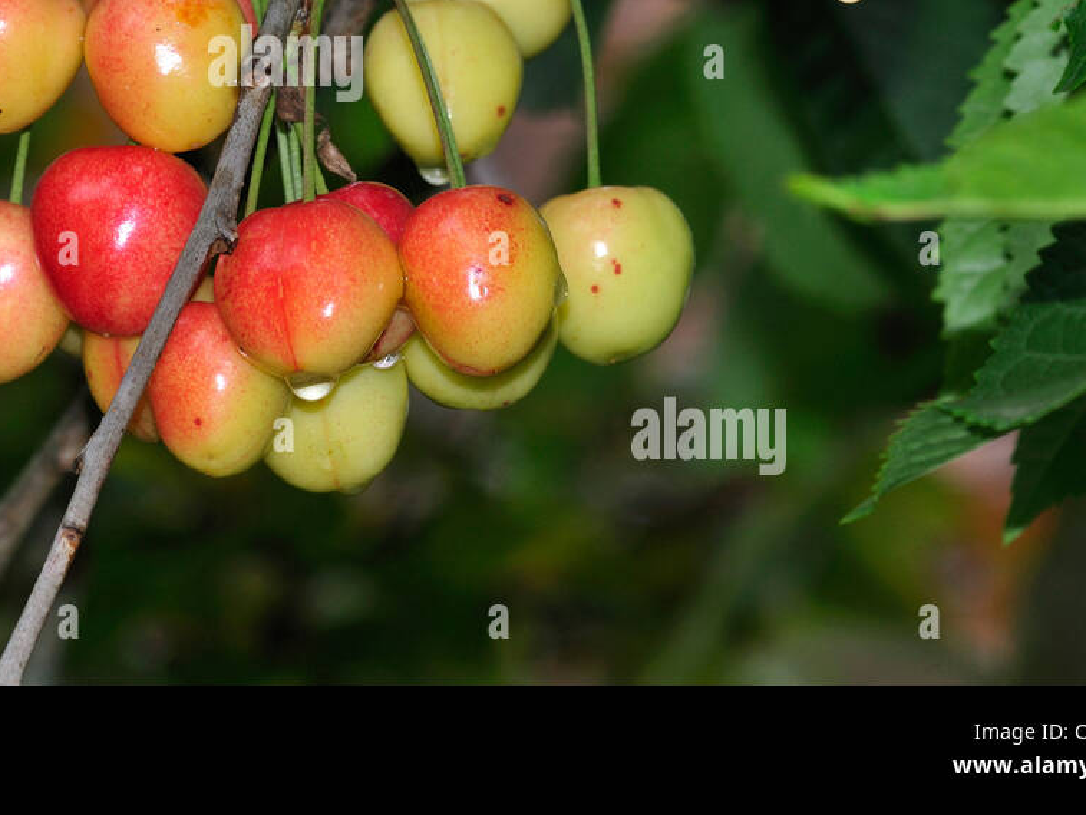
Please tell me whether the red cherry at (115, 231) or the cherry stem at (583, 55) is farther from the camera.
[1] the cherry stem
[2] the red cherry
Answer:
1
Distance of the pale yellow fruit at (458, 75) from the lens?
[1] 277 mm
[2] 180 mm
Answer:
1
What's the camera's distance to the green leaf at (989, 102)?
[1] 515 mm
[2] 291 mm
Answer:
2
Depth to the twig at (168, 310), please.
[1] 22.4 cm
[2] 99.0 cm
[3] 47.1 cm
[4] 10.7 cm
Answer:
1
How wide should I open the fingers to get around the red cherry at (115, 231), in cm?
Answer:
2.1 cm
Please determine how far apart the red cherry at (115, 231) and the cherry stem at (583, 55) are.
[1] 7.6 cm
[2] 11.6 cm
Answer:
1
